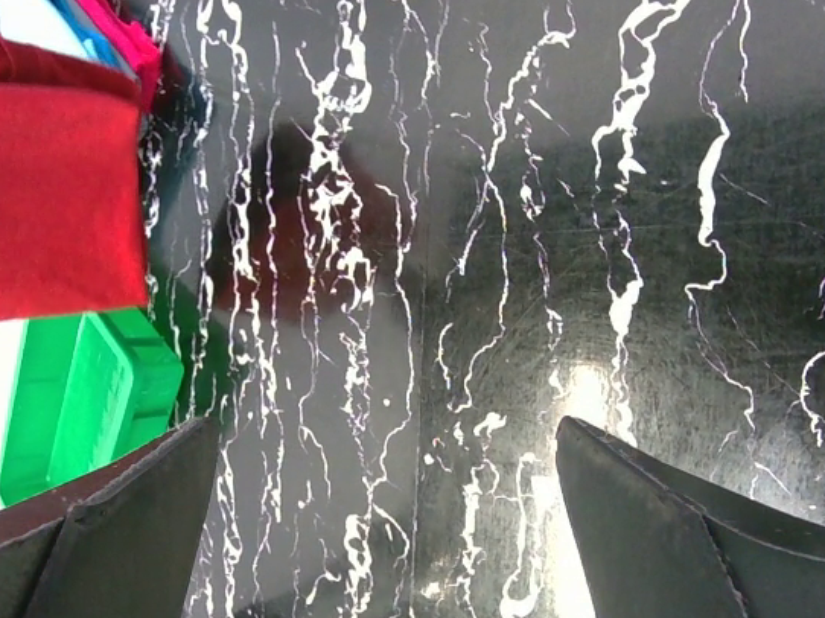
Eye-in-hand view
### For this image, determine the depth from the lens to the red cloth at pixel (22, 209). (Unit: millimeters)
427 mm

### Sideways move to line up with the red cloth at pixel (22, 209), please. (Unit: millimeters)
Left by 264 mm

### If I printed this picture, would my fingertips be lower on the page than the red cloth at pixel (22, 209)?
Yes

